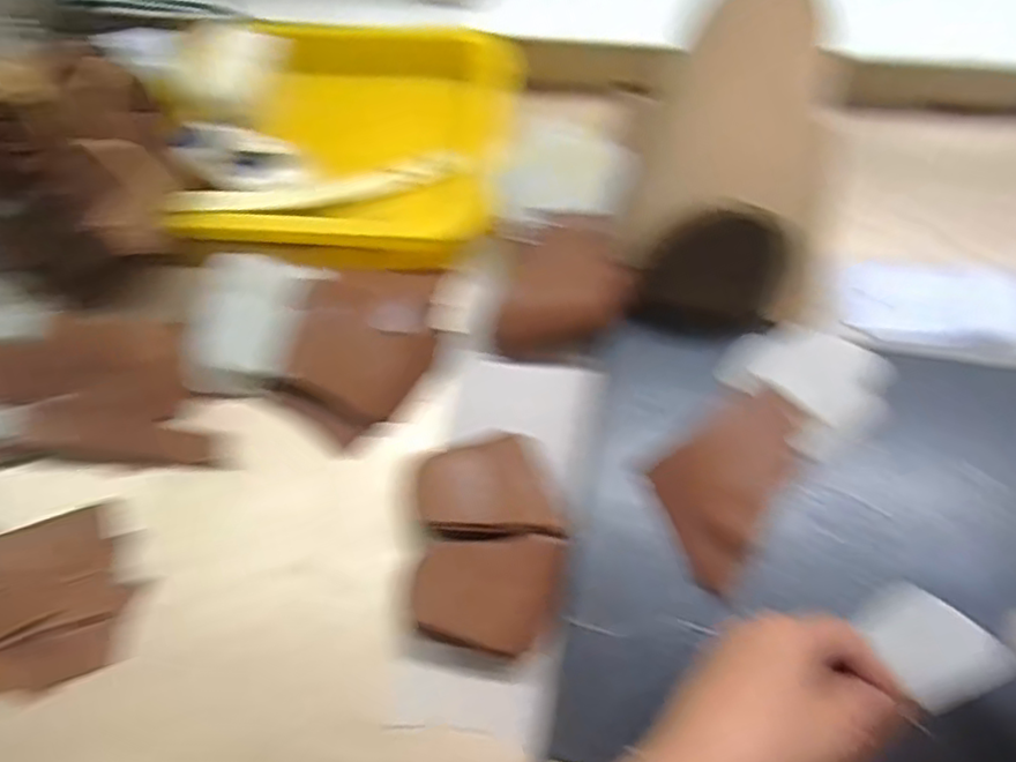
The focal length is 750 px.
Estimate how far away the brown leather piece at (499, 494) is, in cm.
43.5
